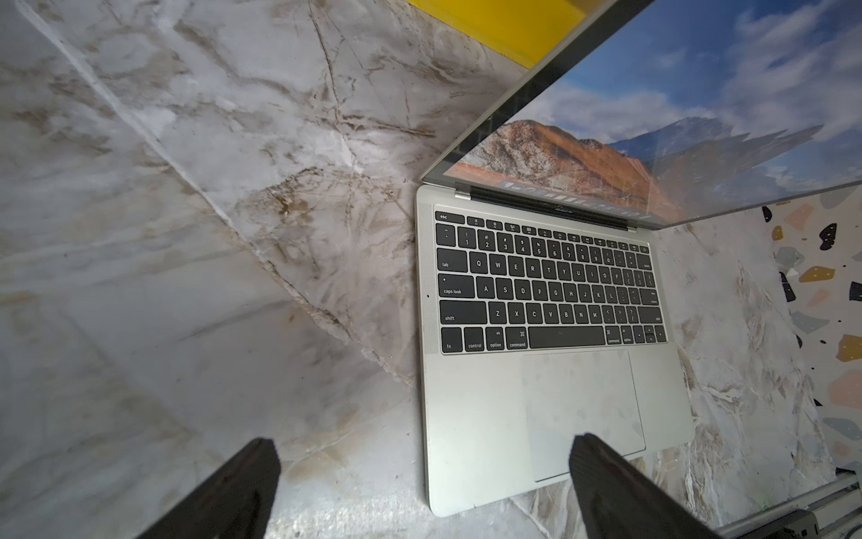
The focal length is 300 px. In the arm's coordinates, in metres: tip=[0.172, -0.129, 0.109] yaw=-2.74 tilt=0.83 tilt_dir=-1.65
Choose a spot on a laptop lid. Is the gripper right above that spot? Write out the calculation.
Laptop lid: at (687, 113)
Where the gripper would land: (352, 409)
Offset right in the picture: about 0.139 m
Offset up in the picture: about 0.144 m
Picture right, in the arm's axes = (cos(yaw), sin(yaw)) = (cos(-2.74), sin(-2.74)) = (-0.920, -0.391)
Picture up, in the arm's axes = (-sin(yaw), cos(yaw)) = (0.391, -0.920)
Move = offset right * picture right + offset up * picture up = 0.139 * (-0.920, -0.391) + 0.144 * (0.391, -0.920) = (-0.072, -0.187) m
New position = tip + move = (0.172, -0.129) + (-0.072, -0.187) = (0.100, -0.316) m
Length of the move = sqrt((-0.072)^2 + (-0.187)^2) = 0.200 m
Lined up (within 0.02 m)? 0.200 >= 0.02, so no
